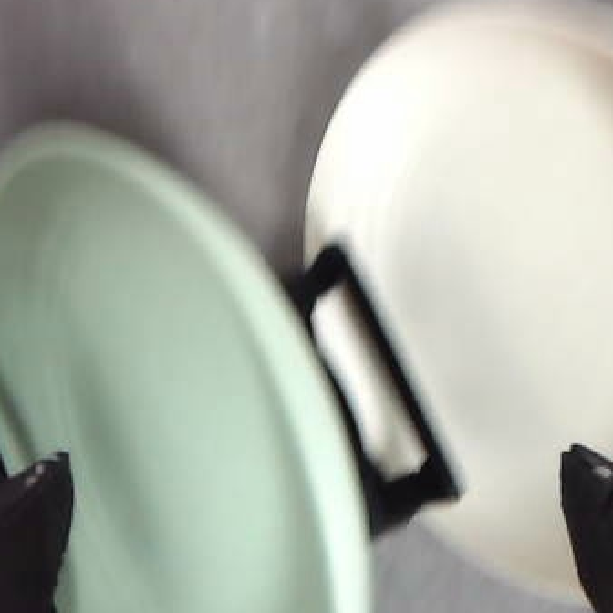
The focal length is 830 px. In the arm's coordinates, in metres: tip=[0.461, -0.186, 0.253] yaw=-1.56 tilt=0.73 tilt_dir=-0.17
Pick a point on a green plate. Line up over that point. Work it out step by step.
Green plate: at (141, 343)
Spot straight below the gripper: (262, 532)
Gap right in the image ≈ -0.036 m
Gap up in the image ≈ 0.056 m
Image right, in the arm's axes = (cos(yaw), sin(yaw)) = (cos(-1.56), sin(-1.56)) = (0.011, -1.000)
Image up, in the arm's axes = (-sin(yaw), cos(yaw)) = (1.000, 0.011)
Move = gap right * image right + gap up * image up = -0.036 * (0.011, -1.000) + 0.056 * (1.000, 0.011) = (0.056, 0.037) m
Target = tip + move = (0.461, -0.186) + (0.056, 0.037) = (0.517, -0.149) m
Length of the move = sqrt(0.056^2 + 0.037^2) = 0.067 m
Lined up before moving (within 0.02 m)? 0.067 >= 0.02, so no
